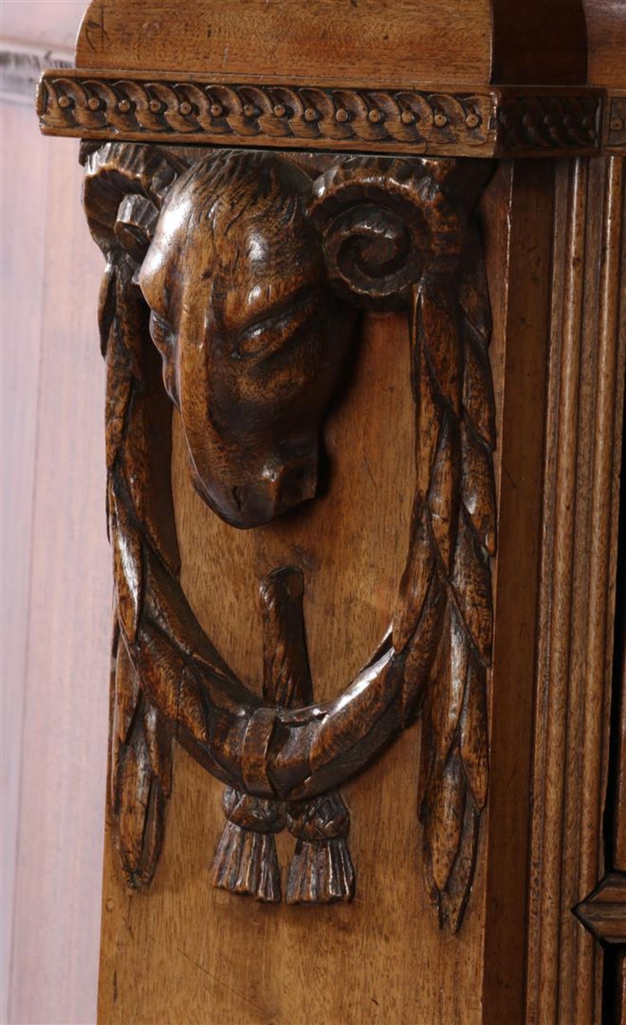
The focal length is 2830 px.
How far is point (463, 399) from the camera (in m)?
0.769
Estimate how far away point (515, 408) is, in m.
0.772
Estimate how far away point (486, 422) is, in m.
0.769
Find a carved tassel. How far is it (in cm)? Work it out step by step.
Location: (319, 852)
Opposite edges: (319, 903), (322, 794)
Apparent size = √((322 − 319)² + (903 − 794)²) = 109 px
Actual size ≈ 3.1 cm
Depth = focal length × actual size ÷ apparent size = 2830 × 3.1 ÷ 109 = 80.5 cm
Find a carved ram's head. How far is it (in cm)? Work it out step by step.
Location: (244, 331)
Opposite edges: (231, 153), (262, 522)
Apparent size = √((262 − 231)² + (522 − 153)²) = 370 px
Actual size ≈ 10.0 cm
Depth = focal length × actual size ÷ apparent size = 2830 × 10.0 ÷ 370 = 76.5 cm
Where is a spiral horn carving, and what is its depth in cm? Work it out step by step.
Location: (383, 228)
Opposite edges: (357, 157), (408, 299)
Apparent size = √((408 − 357)² + (299 − 157)²) = 151 px
Actual size ≈ 4.1 cm
Depth = focal length × actual size ÷ apparent size = 2830 × 4.1 ÷ 151 = 76.8 cm
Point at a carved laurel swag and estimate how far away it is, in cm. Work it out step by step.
Location: (448, 525)
Opposite edges: (294, 882), (337, 162)
Apparent size = √((337 − 294)² + (882 − 162)²) = 721 px
Actual size ≈ 20.0 cm
Depth = focal length × actual size ÷ apparent size = 2830 × 20.0 ÷ 721 = 78.5 cm
